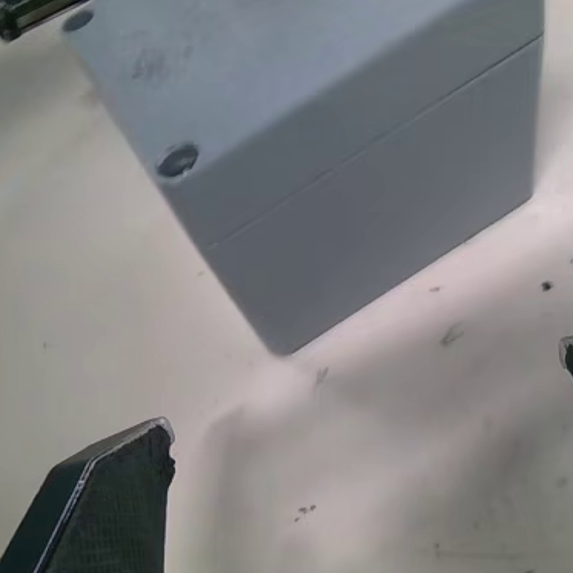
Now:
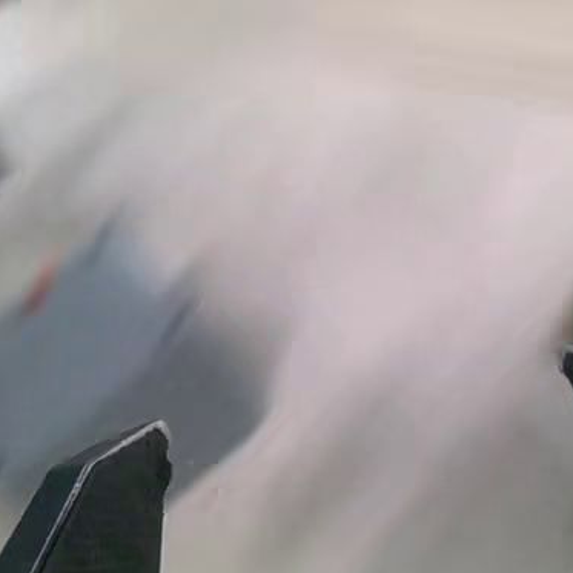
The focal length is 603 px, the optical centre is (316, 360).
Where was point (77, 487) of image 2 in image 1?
on the gripper
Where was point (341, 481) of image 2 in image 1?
out of view
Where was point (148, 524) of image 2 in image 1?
on the gripper
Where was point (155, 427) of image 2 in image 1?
on the gripper
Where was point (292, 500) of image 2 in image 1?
out of view
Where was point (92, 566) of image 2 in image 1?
on the gripper
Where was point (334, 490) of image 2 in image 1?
out of view
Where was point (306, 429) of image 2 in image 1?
out of view
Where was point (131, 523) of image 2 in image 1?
on the gripper
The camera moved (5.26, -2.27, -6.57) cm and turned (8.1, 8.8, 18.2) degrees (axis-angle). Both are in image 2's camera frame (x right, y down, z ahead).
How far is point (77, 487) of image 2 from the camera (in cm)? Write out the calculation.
Same point in image 1: it moves with the camera, so can't triangulate
Depth by eye ≈ 7.6 cm
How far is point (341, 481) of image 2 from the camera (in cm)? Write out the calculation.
Same point in image 1: out of view, so can't triangulate
Depth by eye ≈ 17.4 cm
